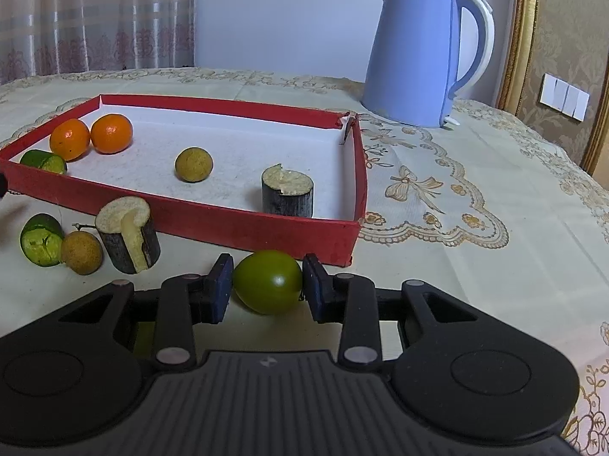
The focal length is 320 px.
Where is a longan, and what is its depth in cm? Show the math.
Pixel: (193, 165)
Edges: (174, 165), (213, 165)
Apparent size = 213 - 174 = 39 px
Physical size ≈ 3.2 cm
Distance = focal length * physical size / apparent size = 320 * 3.2 / 39 = 26.3 cm
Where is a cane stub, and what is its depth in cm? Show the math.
Pixel: (287, 192)
Edges: (262, 190), (313, 191)
Apparent size = sqrt((313 - 262)^2 + (191 - 190)^2) = 51 px
Physical size ≈ 3.3 cm
Distance = focal length * physical size / apparent size = 320 * 3.3 / 51 = 20.7 cm
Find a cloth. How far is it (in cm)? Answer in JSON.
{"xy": [462, 264], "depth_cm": 19.4}
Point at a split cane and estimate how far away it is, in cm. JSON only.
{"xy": [129, 234], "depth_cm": 16.2}
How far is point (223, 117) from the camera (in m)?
0.354
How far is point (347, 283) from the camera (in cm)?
9.5
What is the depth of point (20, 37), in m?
0.692
